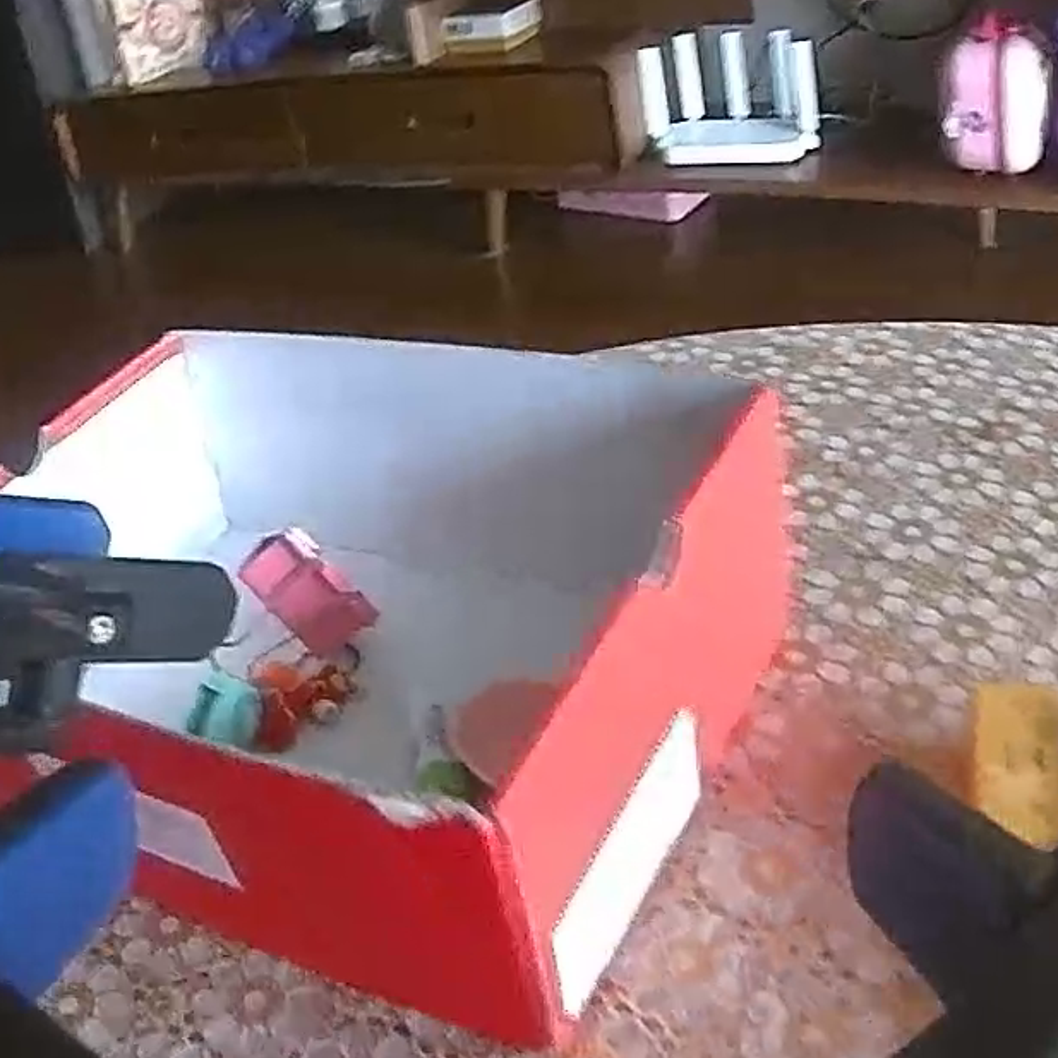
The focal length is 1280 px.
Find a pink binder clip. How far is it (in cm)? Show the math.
Position in the image: (300, 590)
Opposite edges: (260, 543), (352, 642)
Apparent span = √((352 − 260)² + (642 − 543)²) = 135 px
Actual span ≈ 5.4 cm
Depth = focal length × actual span / apparent span = 1280 × 5.4 / 135 = 51.2 cm
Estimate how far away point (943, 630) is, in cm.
46.7
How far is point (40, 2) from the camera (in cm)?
224.9
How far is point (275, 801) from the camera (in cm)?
31.6
